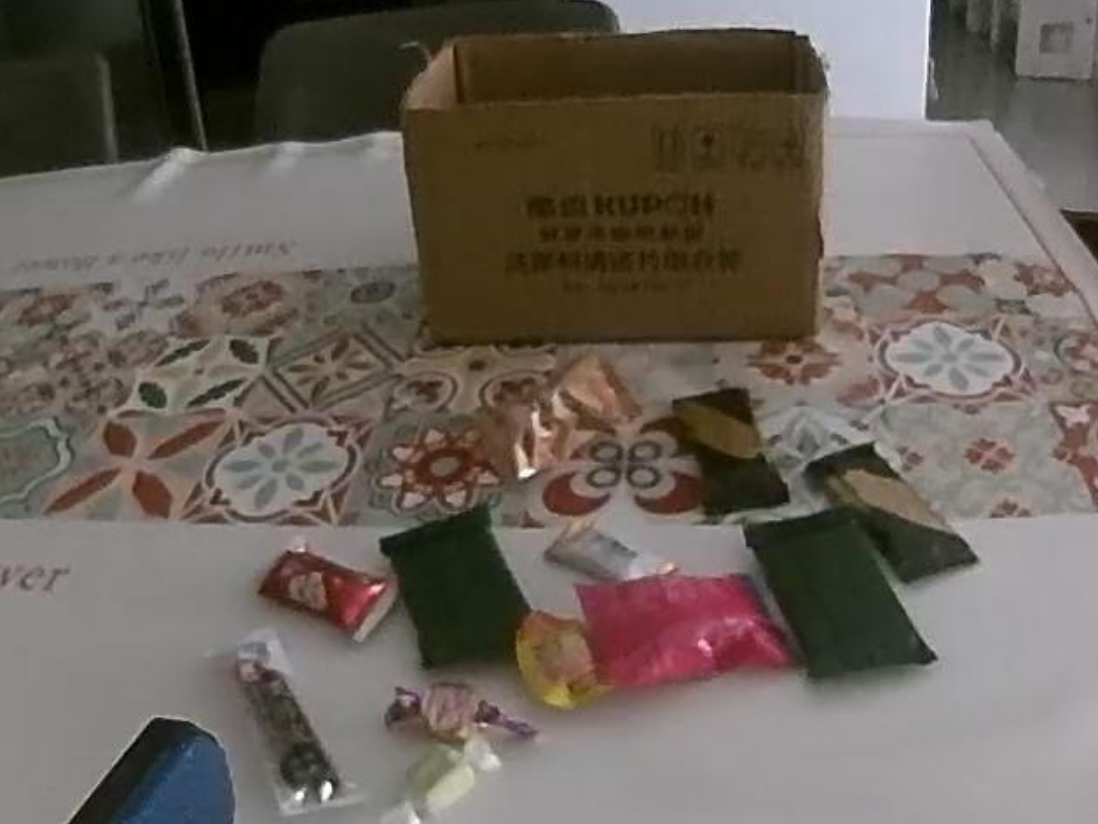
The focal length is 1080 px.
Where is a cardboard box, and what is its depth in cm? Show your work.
Pixel: (603, 185)
Edges: (410, 188), (822, 183)
Size in the image = √((822 - 410)² + (188 - 183)²) = 412 px
Actual size ≈ 22.5 cm
Distance from the camera = focal length × actual size / size in the image = 1080 × 22.5 / 412 = 59.0 cm
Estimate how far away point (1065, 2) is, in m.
3.476
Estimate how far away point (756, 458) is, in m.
0.512
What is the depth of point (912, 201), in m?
0.800
